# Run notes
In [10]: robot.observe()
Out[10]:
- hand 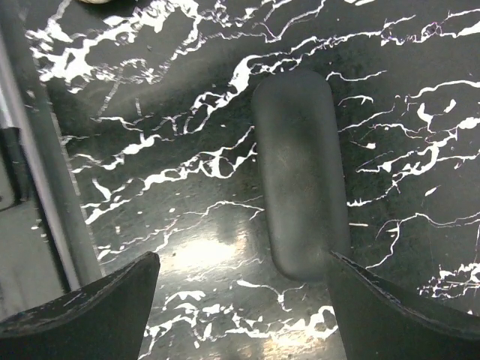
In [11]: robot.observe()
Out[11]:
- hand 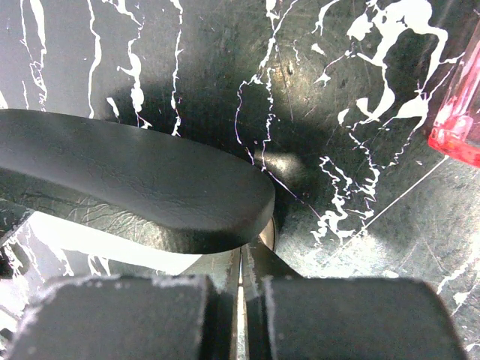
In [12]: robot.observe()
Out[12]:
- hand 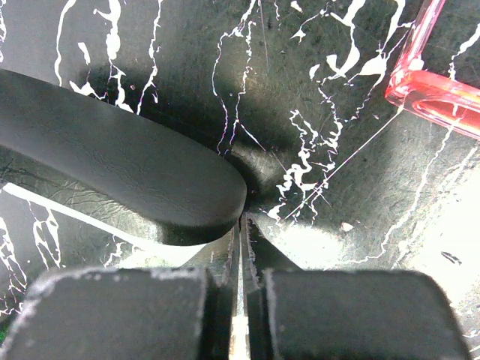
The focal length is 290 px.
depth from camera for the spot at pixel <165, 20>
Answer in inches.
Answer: About 5.5 inches.
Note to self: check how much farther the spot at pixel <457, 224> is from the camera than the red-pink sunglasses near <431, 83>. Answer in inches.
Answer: About 1.9 inches.
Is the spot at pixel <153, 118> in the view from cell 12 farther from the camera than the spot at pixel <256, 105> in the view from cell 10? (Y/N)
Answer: N.
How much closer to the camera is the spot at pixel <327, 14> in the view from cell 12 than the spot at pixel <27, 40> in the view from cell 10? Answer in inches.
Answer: 5.5 inches.
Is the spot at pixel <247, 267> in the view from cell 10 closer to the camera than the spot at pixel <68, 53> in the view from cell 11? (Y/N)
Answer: N.
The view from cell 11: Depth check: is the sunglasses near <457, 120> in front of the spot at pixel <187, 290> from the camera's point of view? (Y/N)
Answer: N.
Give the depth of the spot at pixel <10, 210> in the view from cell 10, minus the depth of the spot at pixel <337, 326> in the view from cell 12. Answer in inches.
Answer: 9.5 inches.
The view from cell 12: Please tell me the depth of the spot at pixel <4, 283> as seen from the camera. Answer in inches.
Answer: About 10.4 inches.
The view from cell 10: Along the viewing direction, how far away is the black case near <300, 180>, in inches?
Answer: About 9.3 inches.
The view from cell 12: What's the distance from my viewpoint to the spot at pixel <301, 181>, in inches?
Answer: About 5.7 inches.
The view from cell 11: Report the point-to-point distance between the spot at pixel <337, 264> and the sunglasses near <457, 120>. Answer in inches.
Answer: About 3.4 inches.
